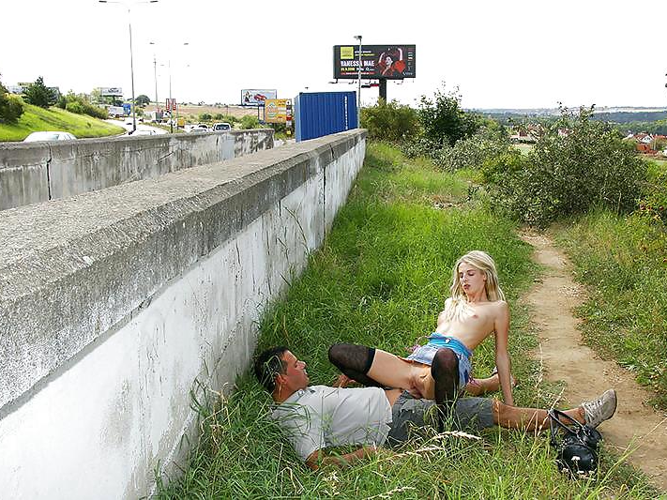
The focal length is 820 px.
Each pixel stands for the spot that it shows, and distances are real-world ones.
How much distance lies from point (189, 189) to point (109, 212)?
0.93 metres

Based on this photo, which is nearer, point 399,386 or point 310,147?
point 399,386

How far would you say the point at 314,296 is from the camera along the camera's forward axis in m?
5.84

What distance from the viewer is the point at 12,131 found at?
45982 mm

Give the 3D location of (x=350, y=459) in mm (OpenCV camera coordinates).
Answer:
(75, 930, 3634)

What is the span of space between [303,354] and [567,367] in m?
2.03

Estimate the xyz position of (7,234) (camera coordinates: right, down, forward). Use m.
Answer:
(-0.90, -0.04, 2.28)

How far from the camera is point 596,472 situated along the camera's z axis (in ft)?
12.5

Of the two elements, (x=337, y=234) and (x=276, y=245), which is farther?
(x=337, y=234)

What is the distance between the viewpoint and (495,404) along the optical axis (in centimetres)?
427

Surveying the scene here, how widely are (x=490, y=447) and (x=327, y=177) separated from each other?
5376 millimetres

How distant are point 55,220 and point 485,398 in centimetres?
256

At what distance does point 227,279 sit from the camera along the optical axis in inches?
155

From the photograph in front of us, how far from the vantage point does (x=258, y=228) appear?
476 centimetres

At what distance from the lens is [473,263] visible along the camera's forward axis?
495 cm

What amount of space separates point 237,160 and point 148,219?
11.9 feet

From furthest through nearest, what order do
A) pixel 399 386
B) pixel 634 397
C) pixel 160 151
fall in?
pixel 160 151 > pixel 634 397 > pixel 399 386

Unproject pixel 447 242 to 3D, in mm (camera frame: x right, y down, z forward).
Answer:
(1182, -78, 8496)

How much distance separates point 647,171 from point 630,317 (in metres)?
6.79

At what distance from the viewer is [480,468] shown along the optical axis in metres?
3.48

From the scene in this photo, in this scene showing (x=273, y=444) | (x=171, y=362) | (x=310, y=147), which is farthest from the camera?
(x=310, y=147)

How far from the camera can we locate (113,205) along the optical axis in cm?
308
